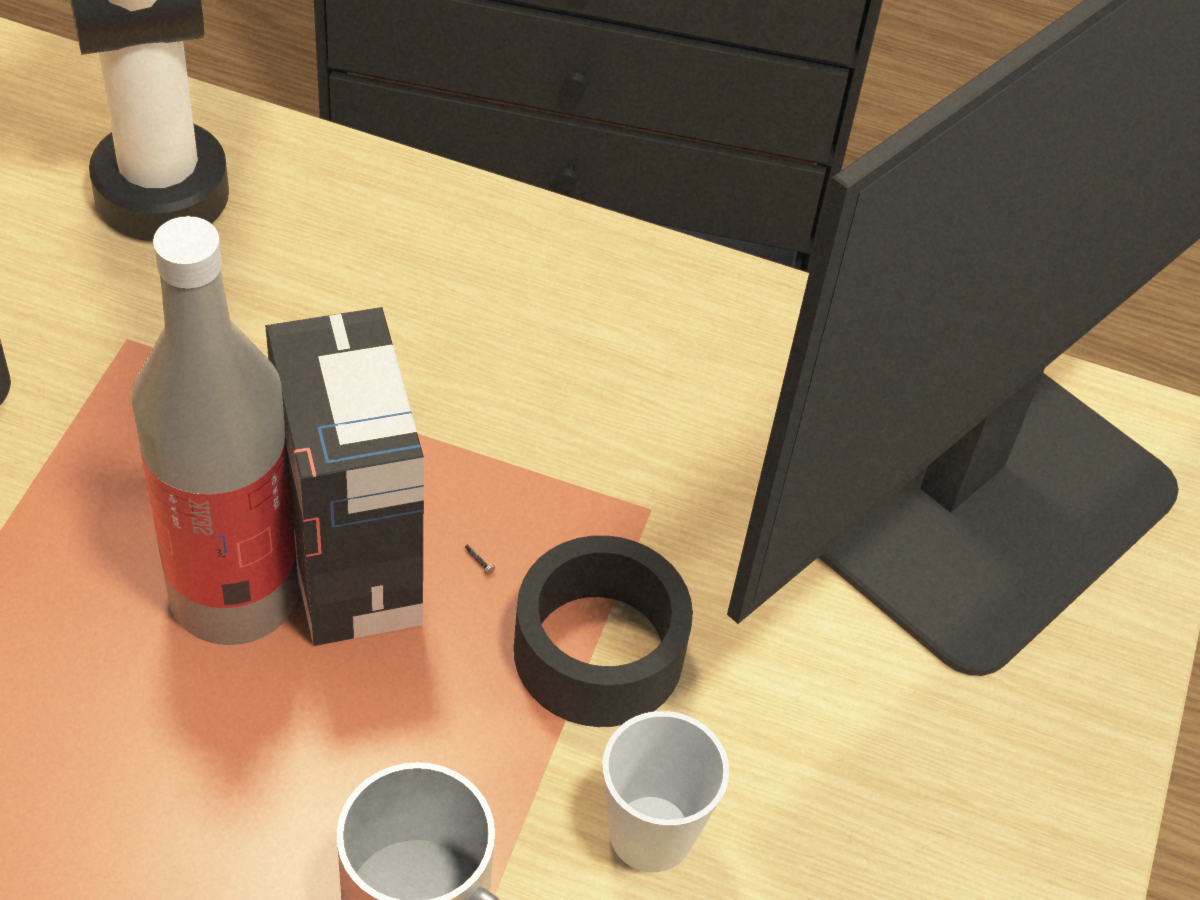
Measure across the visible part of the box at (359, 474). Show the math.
Actual span: about 7.0 cm
Edges: (290, 484), (423, 466)
Apparent span = sqrt((423 - 290)^2 + (484 - 466)^2) = 134 px
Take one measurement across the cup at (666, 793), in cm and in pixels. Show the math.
Actual span: about 8.9 cm
Edges: (666, 711), (666, 869)
Apparent span = 869 - 711 = 158 px
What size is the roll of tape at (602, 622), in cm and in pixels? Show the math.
Actual span: about 11.0 cm
Edges: (590, 725), (614, 536)
Apparent span = sqrt((614 - 590)^2 + (725 - 536)^2) = 191 px
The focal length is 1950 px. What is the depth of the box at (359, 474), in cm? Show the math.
Depth = focal length * actual span / apparent span = 1950 * 7.0 / 134 = 101.9 cm
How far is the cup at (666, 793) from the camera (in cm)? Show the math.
Depth = focal length * actual span / apparent span = 1950 * 8.9 / 158 = 109.8 cm
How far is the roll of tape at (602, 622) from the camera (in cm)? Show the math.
Depth = focal length * actual span / apparent span = 1950 * 11.0 / 191 = 112.3 cm
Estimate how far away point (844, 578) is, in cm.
118.4
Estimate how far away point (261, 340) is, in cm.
126.5
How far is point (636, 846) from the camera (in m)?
1.03
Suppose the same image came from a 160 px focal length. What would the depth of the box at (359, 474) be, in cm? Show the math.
Depth = focal length * actual span / apparent span = 160 * 7.0 / 134 = 8.4 cm
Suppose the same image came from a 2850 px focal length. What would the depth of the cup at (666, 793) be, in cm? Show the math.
Depth = focal length * actual span / apparent span = 2850 * 8.9 / 158 = 160.5 cm
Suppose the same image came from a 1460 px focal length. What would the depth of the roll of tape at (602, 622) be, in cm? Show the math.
Depth = focal length * actual span / apparent span = 1460 * 11.0 / 191 = 84.1 cm
